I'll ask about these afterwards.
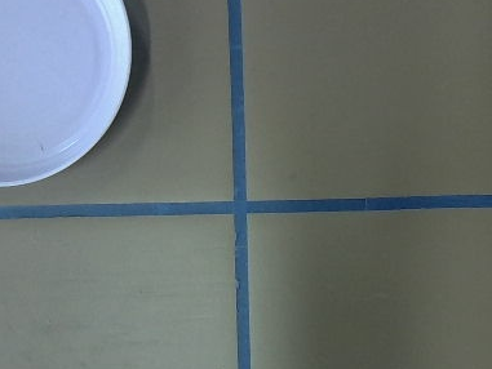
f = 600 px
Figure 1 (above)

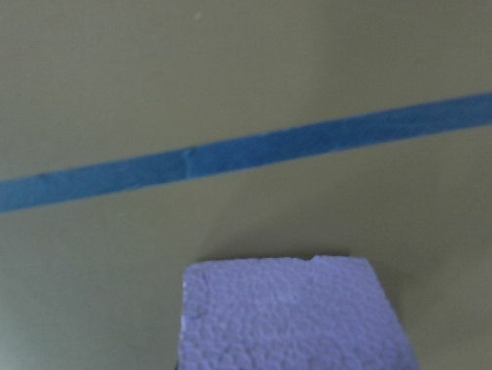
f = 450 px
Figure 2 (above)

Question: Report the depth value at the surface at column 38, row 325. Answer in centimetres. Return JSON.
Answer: {"result_cm": 15.7}

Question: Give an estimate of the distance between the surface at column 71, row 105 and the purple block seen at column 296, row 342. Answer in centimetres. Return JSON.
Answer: {"result_cm": 9.2}

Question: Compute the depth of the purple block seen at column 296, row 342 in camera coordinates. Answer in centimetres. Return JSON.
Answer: {"result_cm": 12.4}

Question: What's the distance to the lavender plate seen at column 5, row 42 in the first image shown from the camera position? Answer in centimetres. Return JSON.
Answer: {"result_cm": 47.9}

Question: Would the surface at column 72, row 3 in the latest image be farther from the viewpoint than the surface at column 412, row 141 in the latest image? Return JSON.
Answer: {"result": false}

